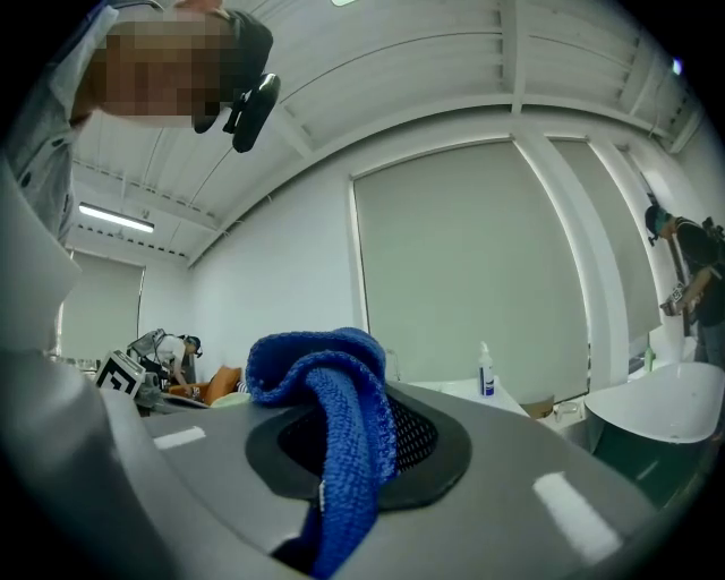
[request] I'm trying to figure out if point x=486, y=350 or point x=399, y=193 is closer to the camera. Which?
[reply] Point x=486, y=350.
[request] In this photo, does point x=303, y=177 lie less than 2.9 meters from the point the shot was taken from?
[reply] Yes.
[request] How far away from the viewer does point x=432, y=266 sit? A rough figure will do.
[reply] Roughly 1.09 meters.
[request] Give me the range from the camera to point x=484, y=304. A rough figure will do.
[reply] Roughly 0.92 meters.
